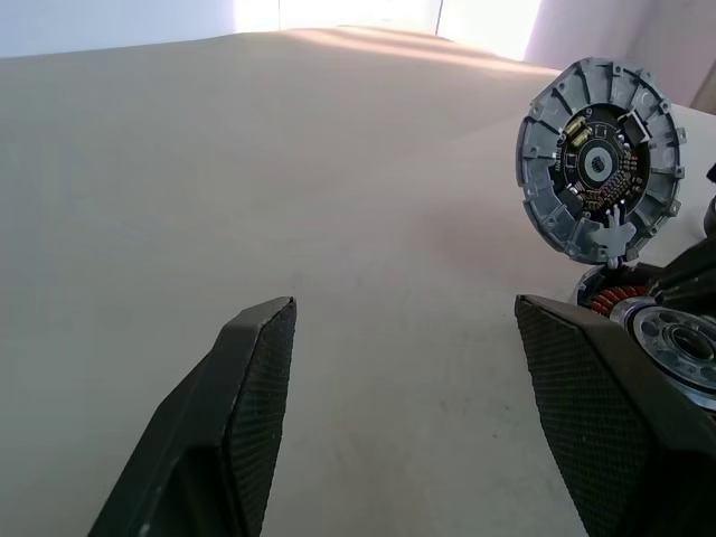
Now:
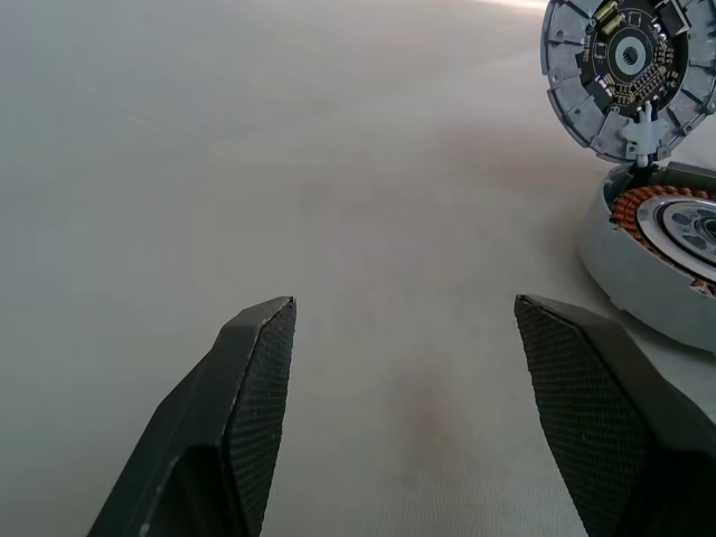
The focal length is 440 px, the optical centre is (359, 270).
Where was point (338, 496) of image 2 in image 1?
out of view
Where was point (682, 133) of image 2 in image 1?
[648, 235]
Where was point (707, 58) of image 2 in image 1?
[667, 166]
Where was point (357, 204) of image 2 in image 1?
[341, 304]
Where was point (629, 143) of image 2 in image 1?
[600, 247]
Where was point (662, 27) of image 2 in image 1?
[626, 137]
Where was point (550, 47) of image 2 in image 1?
[525, 162]
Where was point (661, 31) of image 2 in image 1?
[625, 141]
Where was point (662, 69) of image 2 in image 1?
[628, 175]
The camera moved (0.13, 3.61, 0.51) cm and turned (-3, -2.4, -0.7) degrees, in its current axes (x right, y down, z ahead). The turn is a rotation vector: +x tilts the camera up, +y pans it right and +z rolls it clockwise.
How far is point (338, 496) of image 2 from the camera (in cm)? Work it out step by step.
Same point in image 1: out of view, so can't triangulate
Estimated depth ≈ 10.8 cm
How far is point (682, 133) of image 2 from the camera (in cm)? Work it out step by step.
Same point in image 1: (648, 235)
Lens distortion: too large to triangulate
Estimated depth ≈ 19.4 cm
